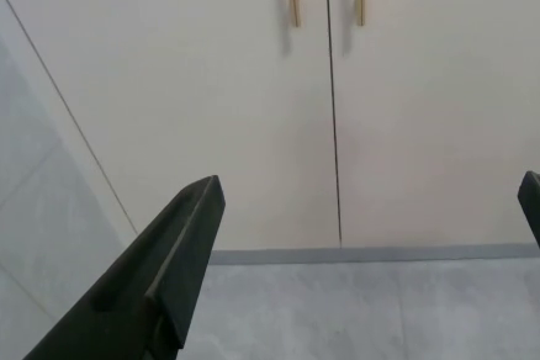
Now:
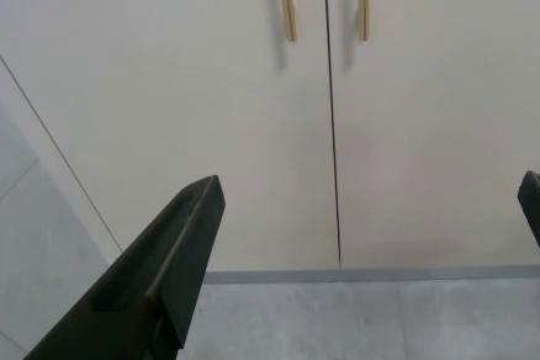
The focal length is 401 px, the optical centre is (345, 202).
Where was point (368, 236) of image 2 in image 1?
[366, 214]
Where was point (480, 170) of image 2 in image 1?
[470, 150]
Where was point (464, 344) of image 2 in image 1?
[458, 319]
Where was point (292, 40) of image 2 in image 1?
[297, 25]
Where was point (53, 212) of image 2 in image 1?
[74, 191]
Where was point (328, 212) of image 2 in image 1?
[329, 191]
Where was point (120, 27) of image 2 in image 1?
[141, 16]
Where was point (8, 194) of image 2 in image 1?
[34, 171]
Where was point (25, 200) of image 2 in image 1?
[49, 178]
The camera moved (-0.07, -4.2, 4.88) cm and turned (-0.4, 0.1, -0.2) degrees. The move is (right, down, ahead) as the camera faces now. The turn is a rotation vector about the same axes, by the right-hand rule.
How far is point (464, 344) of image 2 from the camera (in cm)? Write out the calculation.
Match in image 1: (458, 319)
Lens distortion: small
Corrected for the turn = (458, 319) rotated by (0.4, -0.1, 0.2) degrees = (457, 316)
Disparity in y = 316 - 344 = -28 px
Pixels from centre = 316 - 202 = 114 px
Depth = (focal length · move down - pixels from centre · move ahead) / disparity = (401 · (-4.2) - 114 · 4.88) / (-28) = (-1684.2 - 556.32) / (-28) = -2240.52 / (-28) = 80.0 cm
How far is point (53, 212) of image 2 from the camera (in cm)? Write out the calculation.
Match in image 1: (74, 191)
Lens distortion: small
Corrected for the turn = (74, 191) rotated by (0.4, -0.1, 0.2) degrees = (73, 187)
Disparity in y = 187 - 212 = -25 px
Pixels from centre = 187 - 202 = -15 px
Depth = (focal length · move down - pixels from centre · move ahead) / disparity = (401 · (-4.2) - (-15) · 4.88) / (-25) = (-1684.2 - (-73.2)) / (-25) = -1611 / (-25) = 64.4 cm
